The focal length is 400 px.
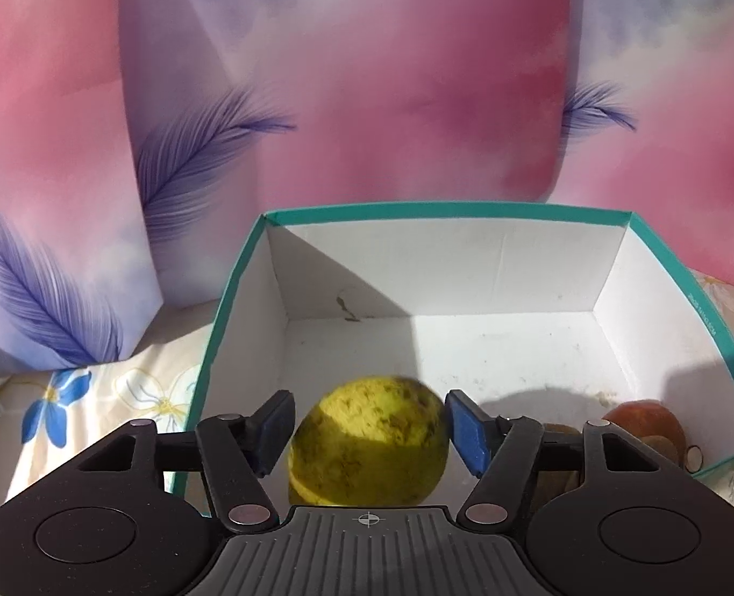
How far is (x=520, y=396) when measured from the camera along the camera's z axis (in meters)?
0.270

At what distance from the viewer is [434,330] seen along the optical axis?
319mm

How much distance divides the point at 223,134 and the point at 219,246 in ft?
0.324

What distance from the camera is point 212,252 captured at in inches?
13.01

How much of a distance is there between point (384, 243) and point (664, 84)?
0.345m

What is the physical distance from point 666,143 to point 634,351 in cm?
24.0

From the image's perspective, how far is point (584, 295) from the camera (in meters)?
0.313

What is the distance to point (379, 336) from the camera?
318 mm

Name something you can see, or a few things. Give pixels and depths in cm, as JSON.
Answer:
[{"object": "speckled yellow-green fruit", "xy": [367, 446], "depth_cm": 10.5}]

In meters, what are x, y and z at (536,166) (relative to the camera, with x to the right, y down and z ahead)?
(0.175, -0.136, 0.373)

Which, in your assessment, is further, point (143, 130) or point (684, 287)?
point (143, 130)

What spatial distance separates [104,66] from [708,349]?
16.89 inches

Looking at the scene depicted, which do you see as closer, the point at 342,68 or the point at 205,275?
the point at 342,68

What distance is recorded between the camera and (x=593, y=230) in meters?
0.268

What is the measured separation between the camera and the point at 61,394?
0.906 ft

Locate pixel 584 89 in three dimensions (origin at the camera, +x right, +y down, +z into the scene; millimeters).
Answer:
(224, -215, 329)

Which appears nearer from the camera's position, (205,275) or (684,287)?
(684,287)

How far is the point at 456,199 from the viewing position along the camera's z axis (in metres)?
0.375
